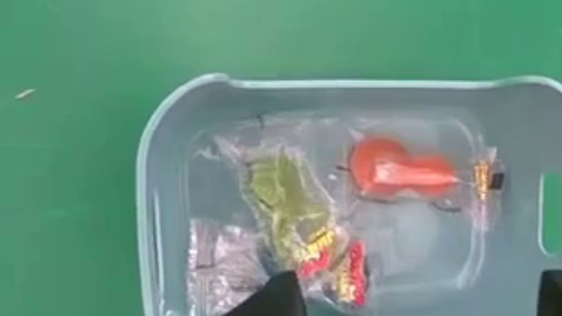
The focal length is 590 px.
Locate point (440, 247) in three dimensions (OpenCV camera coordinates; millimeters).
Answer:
(70, 39, 251)

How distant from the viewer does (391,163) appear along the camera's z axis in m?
0.238

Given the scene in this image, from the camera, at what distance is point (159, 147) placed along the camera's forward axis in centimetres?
18.2

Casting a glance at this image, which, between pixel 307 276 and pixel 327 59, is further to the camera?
pixel 327 59

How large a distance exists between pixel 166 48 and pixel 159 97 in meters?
0.018

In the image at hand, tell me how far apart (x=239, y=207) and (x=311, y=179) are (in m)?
0.029

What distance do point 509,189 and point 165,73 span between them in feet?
0.473

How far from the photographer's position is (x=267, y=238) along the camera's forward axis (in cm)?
22.5

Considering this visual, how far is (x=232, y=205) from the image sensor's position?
0.232 meters

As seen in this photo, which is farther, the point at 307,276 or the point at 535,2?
the point at 535,2

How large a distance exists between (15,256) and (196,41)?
102mm

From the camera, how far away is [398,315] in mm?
243

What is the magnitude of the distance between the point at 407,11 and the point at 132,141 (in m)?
0.122

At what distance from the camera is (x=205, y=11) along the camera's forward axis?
233 millimetres

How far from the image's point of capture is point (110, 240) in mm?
229

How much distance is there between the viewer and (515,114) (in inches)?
8.71

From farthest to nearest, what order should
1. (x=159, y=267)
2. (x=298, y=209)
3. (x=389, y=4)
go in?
1. (x=389, y=4)
2. (x=298, y=209)
3. (x=159, y=267)

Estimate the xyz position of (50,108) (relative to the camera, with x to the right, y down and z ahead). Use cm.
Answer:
(-8.0, -1.7, 22.4)

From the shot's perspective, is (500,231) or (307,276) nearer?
(307,276)

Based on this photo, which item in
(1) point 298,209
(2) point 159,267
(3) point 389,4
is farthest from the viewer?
(3) point 389,4

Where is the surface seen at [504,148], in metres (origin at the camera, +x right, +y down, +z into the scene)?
(0.093, -0.004, 0.236)

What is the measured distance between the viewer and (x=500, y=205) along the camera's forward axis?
0.787 ft

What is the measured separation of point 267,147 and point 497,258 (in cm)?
10.8
